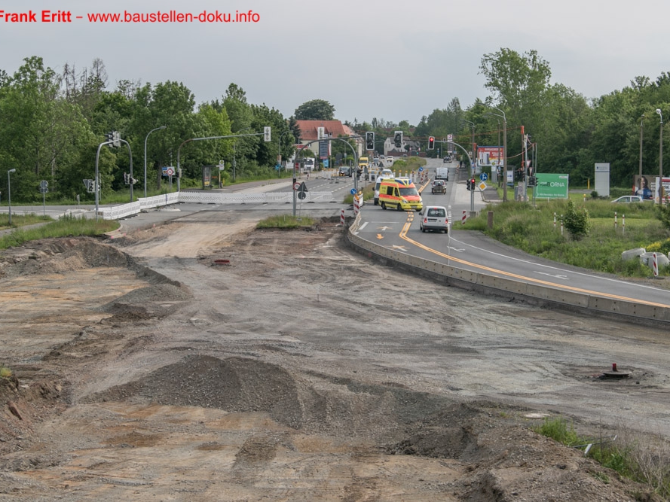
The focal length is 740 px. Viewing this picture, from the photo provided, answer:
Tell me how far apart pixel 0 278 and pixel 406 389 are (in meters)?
22.2

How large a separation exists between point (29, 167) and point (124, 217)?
1113 inches

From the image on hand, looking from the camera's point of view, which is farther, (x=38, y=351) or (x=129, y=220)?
(x=129, y=220)

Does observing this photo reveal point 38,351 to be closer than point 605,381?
No

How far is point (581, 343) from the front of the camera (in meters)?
18.4

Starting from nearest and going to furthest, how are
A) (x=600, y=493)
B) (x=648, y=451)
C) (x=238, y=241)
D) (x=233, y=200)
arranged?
(x=600, y=493)
(x=648, y=451)
(x=238, y=241)
(x=233, y=200)

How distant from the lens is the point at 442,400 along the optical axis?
13.3 metres

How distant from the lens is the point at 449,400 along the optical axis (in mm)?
13350

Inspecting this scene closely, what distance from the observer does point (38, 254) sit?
118 feet

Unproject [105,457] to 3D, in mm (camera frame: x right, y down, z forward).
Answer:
(-3388, 3055, 10983)

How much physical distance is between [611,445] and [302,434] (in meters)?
4.74

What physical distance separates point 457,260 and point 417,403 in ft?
71.7

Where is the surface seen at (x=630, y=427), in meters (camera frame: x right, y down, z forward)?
(4.73, 2.84, 11.86)

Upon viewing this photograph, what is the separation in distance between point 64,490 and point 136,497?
1034mm

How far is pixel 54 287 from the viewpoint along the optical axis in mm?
27904

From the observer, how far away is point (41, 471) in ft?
34.1

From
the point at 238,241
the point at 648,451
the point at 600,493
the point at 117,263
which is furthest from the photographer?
the point at 238,241

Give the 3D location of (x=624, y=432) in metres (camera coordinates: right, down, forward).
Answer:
(4.44, 2.79, 11.36)

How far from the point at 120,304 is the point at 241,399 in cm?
1073

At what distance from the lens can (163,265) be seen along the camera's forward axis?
33600 mm

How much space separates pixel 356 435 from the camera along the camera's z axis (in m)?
12.1

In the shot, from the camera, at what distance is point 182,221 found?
54.2 metres

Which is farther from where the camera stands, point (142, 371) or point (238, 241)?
point (238, 241)
